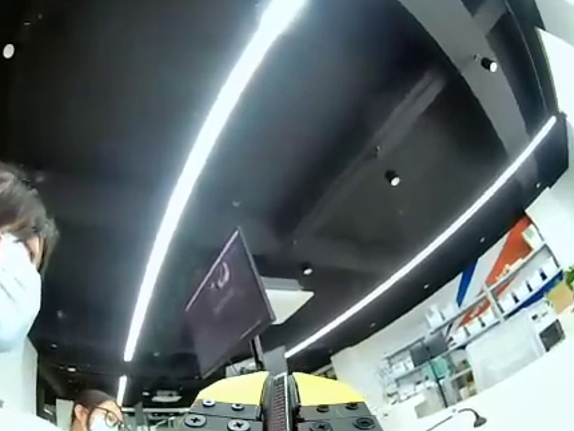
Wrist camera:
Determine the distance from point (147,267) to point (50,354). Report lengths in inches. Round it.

That's roughly 188 in.

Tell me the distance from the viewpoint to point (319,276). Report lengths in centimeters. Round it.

That's 405 cm.

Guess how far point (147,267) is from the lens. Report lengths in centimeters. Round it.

Depth: 254 cm.

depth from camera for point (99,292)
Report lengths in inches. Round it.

The camera is 130 in from point (99,292).

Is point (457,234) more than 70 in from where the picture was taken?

Yes.

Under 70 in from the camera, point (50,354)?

No.

